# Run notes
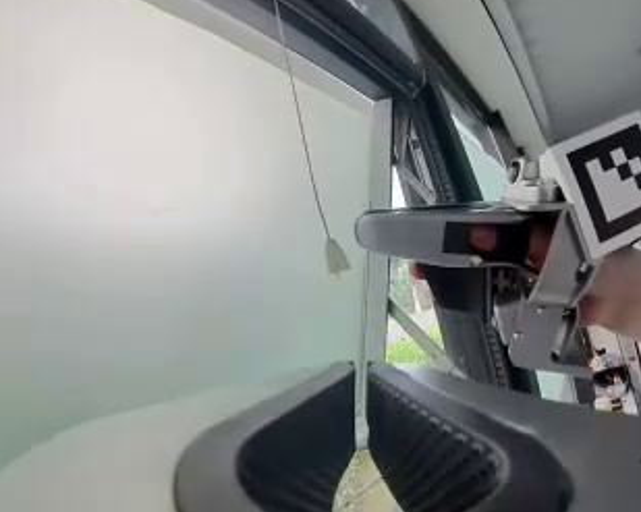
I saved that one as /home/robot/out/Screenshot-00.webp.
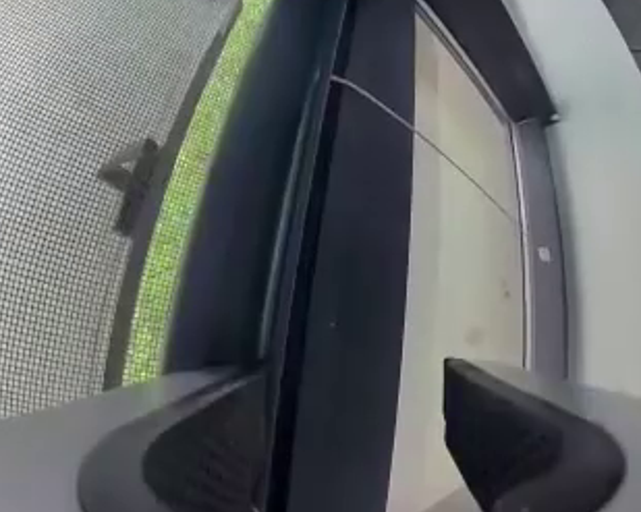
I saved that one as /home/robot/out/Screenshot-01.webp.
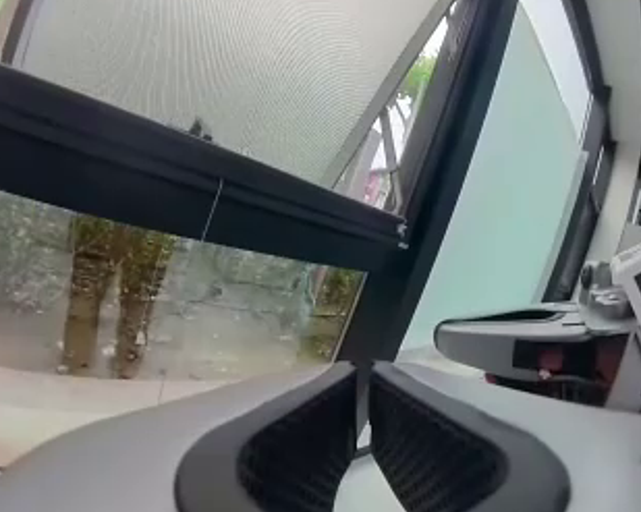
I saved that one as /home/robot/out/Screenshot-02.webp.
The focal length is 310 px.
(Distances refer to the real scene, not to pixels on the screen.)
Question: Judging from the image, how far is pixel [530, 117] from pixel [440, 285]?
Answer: Somewhere around 78.1 centimetres.

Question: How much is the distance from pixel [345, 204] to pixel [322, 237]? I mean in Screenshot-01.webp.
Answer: roughly 1.7 centimetres

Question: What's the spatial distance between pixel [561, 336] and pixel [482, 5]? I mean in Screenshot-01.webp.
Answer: About 68.5 centimetres, straight-line.

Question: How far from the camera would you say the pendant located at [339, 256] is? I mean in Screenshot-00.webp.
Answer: 60.9 centimetres.

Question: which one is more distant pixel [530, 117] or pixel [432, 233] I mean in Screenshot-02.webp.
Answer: That would be pixel [530, 117].

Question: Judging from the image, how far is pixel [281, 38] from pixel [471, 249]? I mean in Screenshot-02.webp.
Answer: Looks like 88.9 centimetres.

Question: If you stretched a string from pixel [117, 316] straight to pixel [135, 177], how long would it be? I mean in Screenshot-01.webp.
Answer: 16.4 centimetres

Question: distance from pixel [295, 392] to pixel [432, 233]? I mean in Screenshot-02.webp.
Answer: Looks like 62.0 centimetres.

